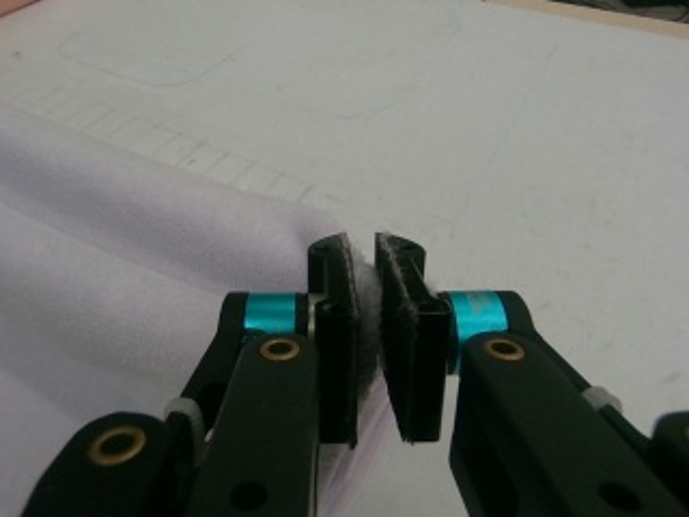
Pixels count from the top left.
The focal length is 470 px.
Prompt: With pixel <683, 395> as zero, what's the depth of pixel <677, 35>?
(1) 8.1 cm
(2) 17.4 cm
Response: (2)

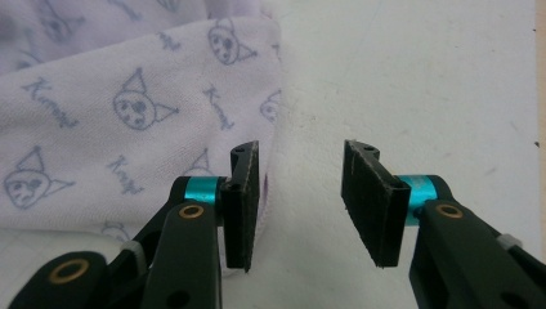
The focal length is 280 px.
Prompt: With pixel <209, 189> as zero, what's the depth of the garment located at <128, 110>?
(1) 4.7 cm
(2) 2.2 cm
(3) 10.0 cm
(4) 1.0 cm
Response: (1)

